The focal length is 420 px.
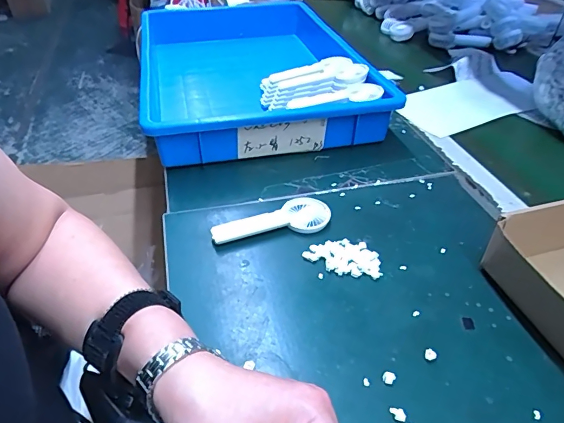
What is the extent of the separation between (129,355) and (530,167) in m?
0.701

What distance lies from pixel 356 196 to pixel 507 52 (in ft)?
2.570

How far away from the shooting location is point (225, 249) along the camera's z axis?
0.472 metres

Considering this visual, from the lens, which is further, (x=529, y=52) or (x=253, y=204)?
(x=529, y=52)

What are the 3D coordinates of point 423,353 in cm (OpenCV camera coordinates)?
(12.5, 12.6, 37.1)

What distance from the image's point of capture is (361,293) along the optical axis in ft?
1.413

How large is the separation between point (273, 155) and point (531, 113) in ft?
1.698

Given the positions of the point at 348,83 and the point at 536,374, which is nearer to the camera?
the point at 536,374

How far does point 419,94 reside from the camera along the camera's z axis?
834 millimetres

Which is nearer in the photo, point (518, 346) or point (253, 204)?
point (518, 346)

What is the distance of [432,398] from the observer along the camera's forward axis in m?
0.341

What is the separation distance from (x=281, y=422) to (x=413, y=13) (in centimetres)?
127.0

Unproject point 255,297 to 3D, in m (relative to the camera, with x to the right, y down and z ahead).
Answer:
(-0.027, 0.087, 0.419)

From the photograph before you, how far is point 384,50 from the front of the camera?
44.47 inches

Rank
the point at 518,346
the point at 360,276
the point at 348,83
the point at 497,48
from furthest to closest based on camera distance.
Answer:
the point at 497,48 → the point at 348,83 → the point at 360,276 → the point at 518,346

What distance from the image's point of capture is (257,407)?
0.209 m

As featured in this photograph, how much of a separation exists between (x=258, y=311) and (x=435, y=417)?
0.575 feet

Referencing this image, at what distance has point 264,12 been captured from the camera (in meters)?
1.055

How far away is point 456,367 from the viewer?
14.36 inches

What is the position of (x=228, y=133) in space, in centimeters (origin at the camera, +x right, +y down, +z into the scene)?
(-7.2, -10.5, 56.7)

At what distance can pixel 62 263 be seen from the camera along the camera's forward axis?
30.0cm

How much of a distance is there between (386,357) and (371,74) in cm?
46.4

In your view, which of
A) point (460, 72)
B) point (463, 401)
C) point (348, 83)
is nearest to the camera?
point (463, 401)
